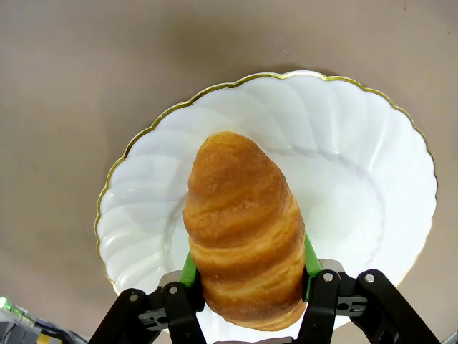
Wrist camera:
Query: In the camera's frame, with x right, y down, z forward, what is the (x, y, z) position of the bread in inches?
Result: (0.2, 0.7, 3.8)
